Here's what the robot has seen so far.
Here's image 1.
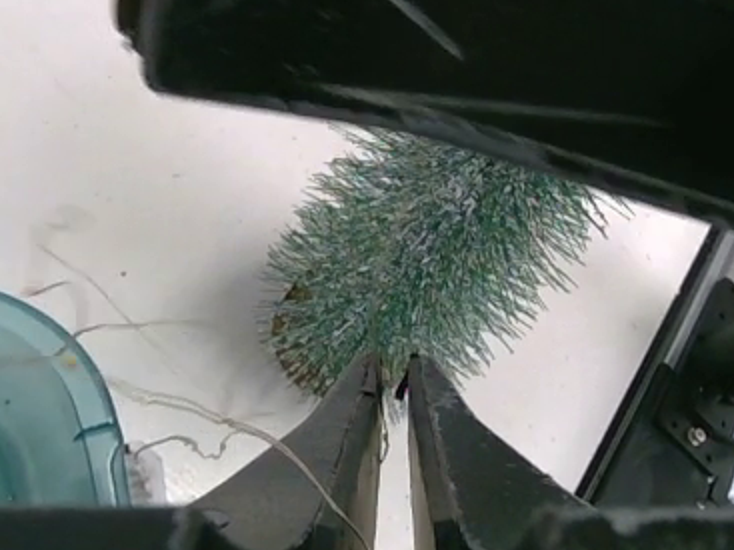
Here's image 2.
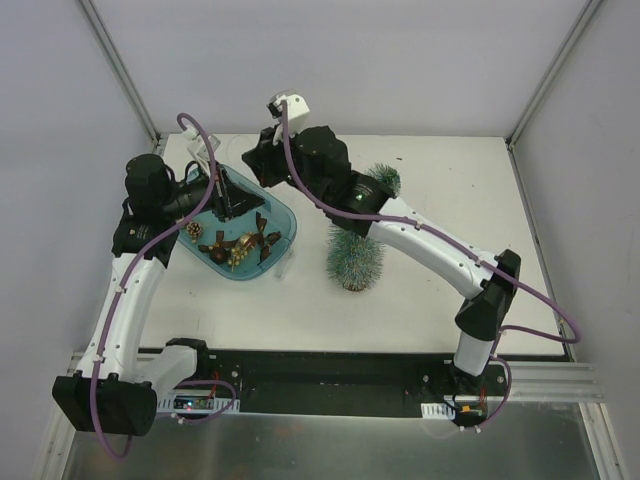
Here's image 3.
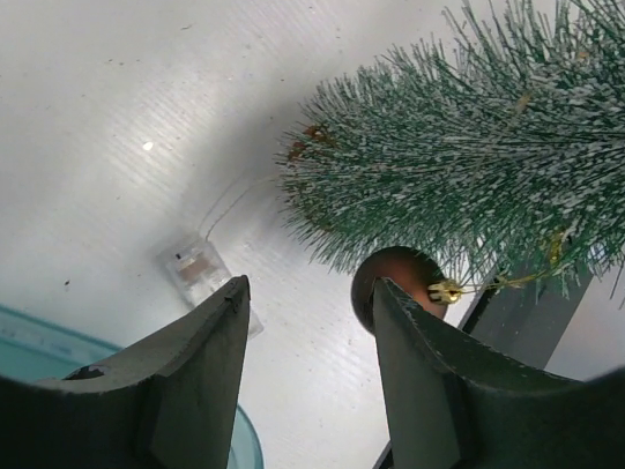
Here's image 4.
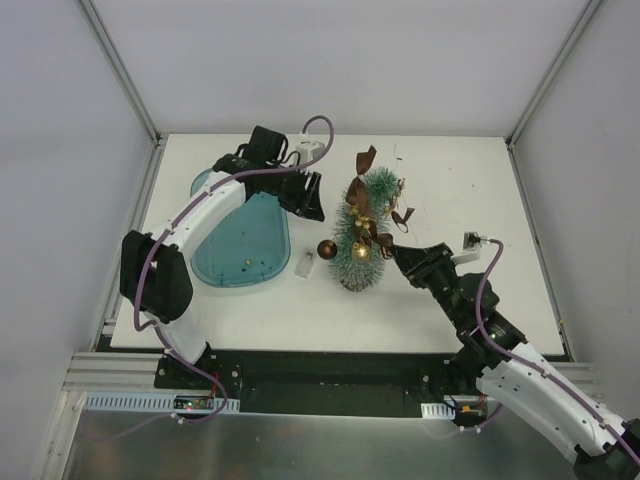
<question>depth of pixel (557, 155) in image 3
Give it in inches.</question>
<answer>About 6.1 inches</answer>
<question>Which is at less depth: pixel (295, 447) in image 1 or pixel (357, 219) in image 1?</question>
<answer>Pixel (295, 447) in image 1</answer>
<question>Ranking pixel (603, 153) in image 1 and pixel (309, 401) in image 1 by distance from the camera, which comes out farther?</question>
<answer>Pixel (309, 401) in image 1</answer>
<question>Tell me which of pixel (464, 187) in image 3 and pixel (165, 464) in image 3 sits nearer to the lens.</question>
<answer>Pixel (165, 464) in image 3</answer>
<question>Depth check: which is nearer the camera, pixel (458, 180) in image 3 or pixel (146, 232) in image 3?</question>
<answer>Pixel (458, 180) in image 3</answer>
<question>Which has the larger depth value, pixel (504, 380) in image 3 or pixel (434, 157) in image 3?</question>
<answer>Pixel (434, 157) in image 3</answer>
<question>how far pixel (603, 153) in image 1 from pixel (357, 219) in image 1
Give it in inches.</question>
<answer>About 11.2 inches</answer>
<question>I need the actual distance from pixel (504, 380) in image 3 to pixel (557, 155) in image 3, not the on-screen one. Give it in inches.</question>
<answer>About 4.6 inches</answer>
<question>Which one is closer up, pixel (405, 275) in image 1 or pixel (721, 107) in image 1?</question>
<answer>Pixel (721, 107) in image 1</answer>
